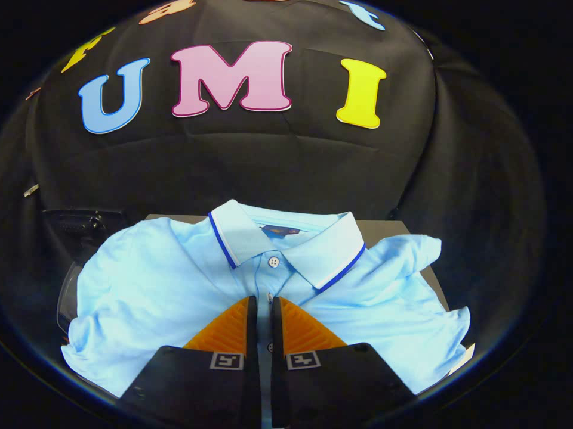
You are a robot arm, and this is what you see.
camera-to-light blue polo shirt at (x=159, y=286) distance - 0.133 m
Euclidean the spot at (x=287, y=87)–the light blue polo shirt at (x=159, y=286) - 0.599 m
depth at the spot at (x=111, y=216) - 0.249 m
which nearer the spot at (x=329, y=351) or the spot at (x=340, y=182) - the spot at (x=329, y=351)
depth of the spot at (x=193, y=239) - 0.195 m
distance from camera to the spot at (x=287, y=270) - 0.169 m
larger camera distance the spot at (x=216, y=263) or the spot at (x=287, y=87) - the spot at (x=287, y=87)
